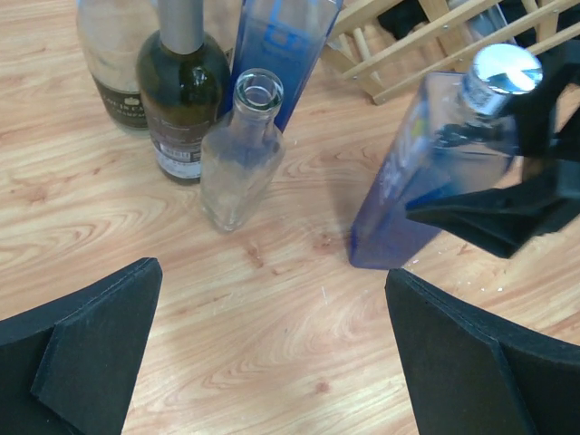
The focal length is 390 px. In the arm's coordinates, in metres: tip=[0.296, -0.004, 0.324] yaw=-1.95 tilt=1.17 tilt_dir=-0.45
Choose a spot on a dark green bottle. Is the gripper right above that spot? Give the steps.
Dark green bottle: pixel (176, 101)
Spot straight below the gripper: (228, 315)
Error right in the picture ≈ -0.057 m
Error up in the picture ≈ 0.145 m
Picture right, in the arm's axes = (cos(yaw), sin(yaw)) = (cos(-1.95), sin(-1.95)) = (-0.370, -0.929)
Picture up, in the arm's axes = (-sin(yaw), cos(yaw)) = (0.929, -0.370)
Move = error right × picture right + error up × picture up = -0.057 × (-0.370, -0.929) + 0.145 × (0.929, -0.370) = (0.156, -0.001) m
Goal = tip + move = (0.296, -0.004) + (0.156, -0.001) = (0.452, -0.005) m
Distance to move = √(0.156² + (-0.001)²) = 0.156 m
Lined up (within 0.02 m)? 0.156 ≥ 0.02, so no
